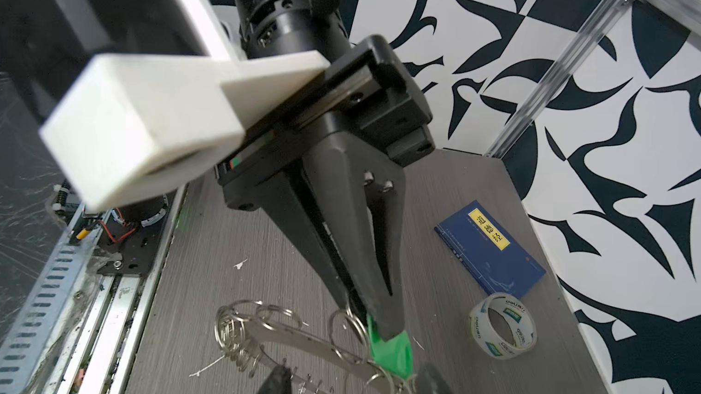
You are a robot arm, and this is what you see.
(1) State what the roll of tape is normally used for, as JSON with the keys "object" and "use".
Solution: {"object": "roll of tape", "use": "sticking or sealing things together"}
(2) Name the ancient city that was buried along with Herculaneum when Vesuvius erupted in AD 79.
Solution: Pompeii
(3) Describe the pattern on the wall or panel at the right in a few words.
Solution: Dark and white abstract curved shapes
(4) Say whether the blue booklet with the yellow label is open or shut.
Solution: It is shut.
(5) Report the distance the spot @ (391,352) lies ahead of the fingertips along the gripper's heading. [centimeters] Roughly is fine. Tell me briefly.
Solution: 3 cm forward.
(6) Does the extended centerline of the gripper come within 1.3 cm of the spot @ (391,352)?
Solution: No
